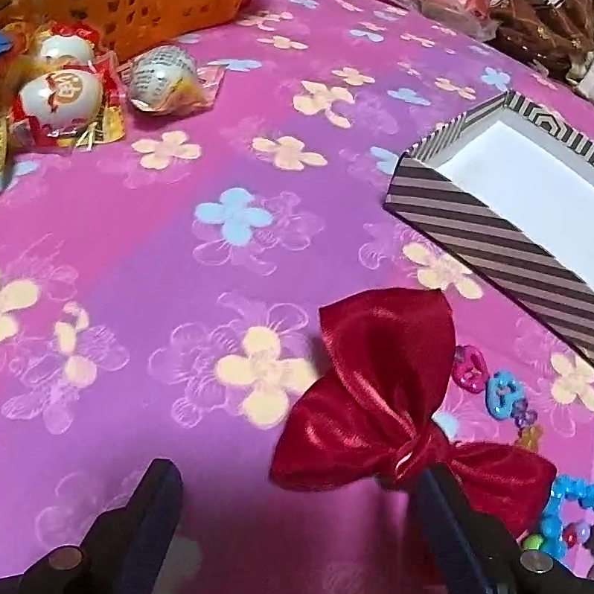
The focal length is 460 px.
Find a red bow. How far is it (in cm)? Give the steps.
Pixel: (386, 418)
Edge pixels: (409, 486), (448, 302)
Apparent span = sqrt((448 - 409)^2 + (486 - 302)^2) = 188 px
Real span: about 6.3 cm
Distance = focal length * real span / apparent span = 460 * 6.3 / 188 = 15.4 cm
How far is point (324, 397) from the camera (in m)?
0.157
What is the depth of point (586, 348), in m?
0.208
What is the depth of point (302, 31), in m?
0.393
